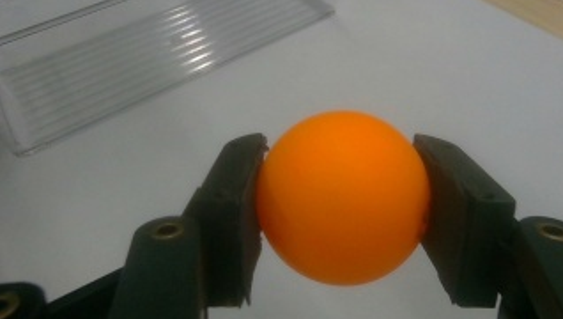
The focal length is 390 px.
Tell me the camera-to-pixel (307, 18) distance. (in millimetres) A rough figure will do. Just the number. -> 302
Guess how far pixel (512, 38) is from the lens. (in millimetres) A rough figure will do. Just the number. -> 286
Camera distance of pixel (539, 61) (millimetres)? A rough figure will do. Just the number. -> 270
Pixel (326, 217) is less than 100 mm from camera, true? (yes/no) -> Yes.
